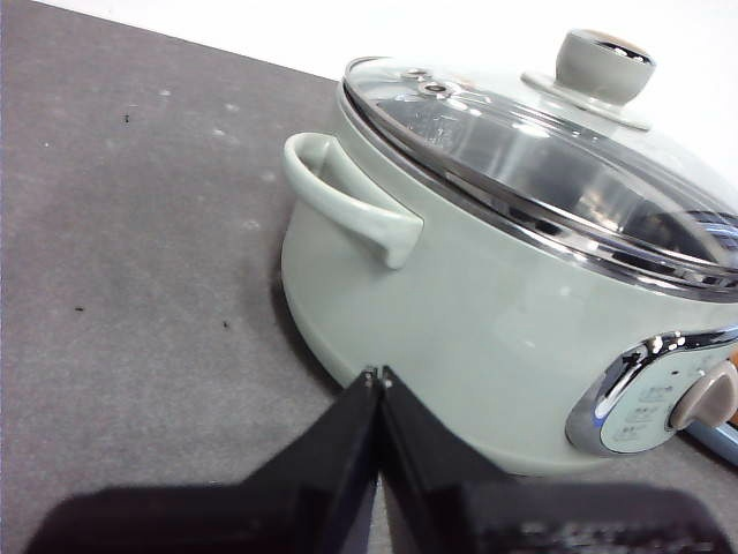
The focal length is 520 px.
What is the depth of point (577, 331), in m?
0.200
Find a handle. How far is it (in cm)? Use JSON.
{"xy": [362, 208], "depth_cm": 19.3}
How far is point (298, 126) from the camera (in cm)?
57.0
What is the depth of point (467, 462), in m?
0.084
